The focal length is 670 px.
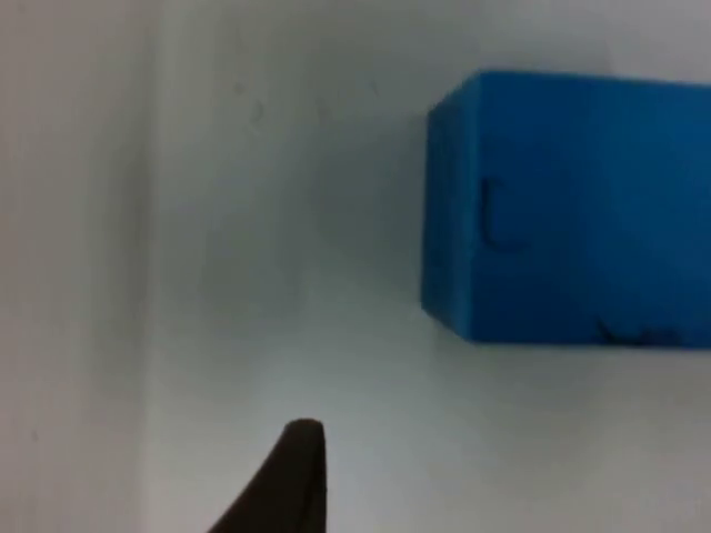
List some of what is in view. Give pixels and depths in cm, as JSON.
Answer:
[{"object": "blue block", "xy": [572, 204], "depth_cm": 12.6}]

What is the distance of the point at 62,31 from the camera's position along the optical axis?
0.164m

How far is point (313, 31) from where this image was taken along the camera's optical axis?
170mm

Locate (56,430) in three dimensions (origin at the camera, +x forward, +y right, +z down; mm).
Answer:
(169, -74, 36)

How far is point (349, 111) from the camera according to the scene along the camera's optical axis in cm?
17.2

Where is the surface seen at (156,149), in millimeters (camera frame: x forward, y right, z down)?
(168, -49, -34)

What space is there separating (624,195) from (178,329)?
0.353 feet

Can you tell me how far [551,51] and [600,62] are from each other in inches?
0.52

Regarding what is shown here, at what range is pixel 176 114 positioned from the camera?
168 millimetres

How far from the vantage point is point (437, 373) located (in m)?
0.177

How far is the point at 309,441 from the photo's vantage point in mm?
104

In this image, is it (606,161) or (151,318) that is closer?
(606,161)

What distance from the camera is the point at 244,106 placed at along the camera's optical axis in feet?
0.555

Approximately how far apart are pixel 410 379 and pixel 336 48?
86mm

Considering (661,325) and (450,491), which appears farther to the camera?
(450,491)

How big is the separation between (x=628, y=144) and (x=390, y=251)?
0.065 meters

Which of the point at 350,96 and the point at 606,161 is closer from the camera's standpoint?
the point at 606,161

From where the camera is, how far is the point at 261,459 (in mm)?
174
